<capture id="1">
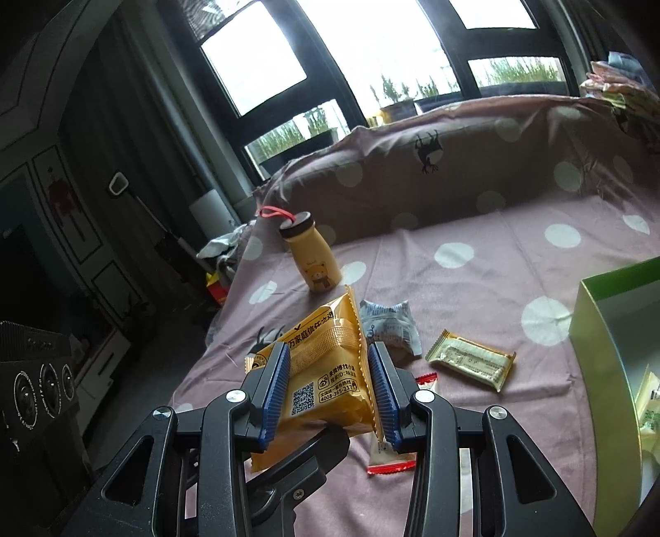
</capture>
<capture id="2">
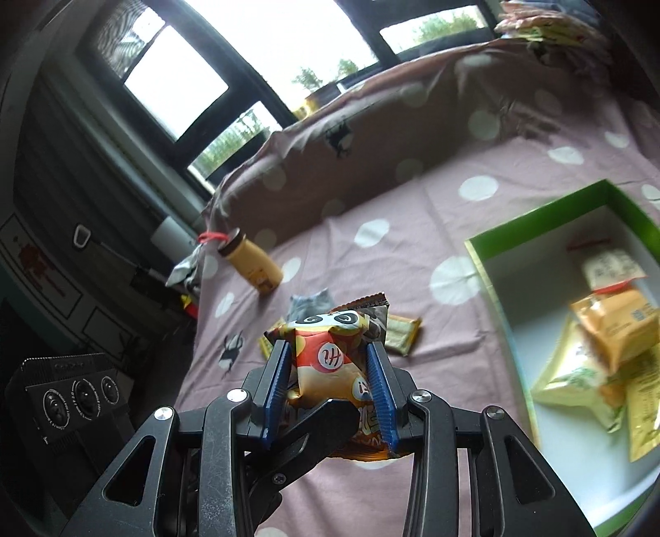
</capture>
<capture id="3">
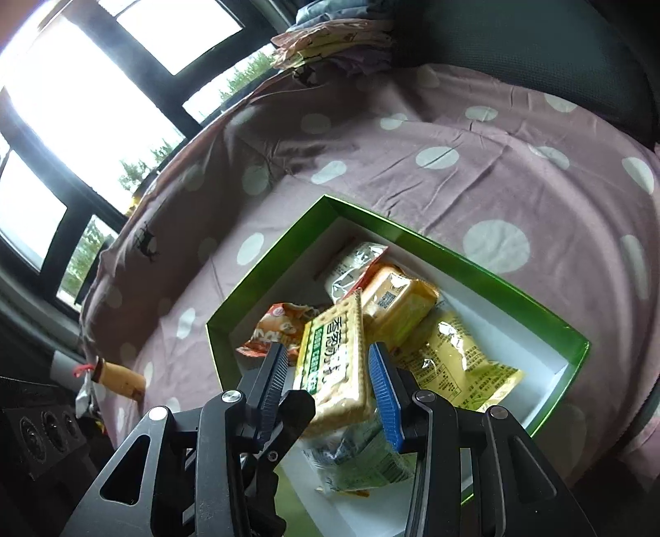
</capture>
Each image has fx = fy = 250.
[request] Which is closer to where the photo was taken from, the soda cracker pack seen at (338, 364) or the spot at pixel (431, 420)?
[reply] spot at pixel (431, 420)
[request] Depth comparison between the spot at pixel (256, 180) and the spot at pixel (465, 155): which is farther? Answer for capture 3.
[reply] spot at pixel (256, 180)
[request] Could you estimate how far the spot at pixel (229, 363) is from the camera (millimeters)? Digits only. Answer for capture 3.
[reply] 238
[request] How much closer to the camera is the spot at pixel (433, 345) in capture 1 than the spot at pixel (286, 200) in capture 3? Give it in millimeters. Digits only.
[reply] 184
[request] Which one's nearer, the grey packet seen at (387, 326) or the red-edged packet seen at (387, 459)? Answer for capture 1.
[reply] red-edged packet
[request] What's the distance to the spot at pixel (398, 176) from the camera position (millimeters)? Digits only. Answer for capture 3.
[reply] 338
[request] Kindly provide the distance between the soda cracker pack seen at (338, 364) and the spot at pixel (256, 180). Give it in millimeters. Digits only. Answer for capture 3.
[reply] 488
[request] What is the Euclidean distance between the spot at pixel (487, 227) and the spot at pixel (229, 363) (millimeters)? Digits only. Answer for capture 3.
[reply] 300
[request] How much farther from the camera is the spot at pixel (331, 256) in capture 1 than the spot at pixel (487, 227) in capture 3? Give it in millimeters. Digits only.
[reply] 231
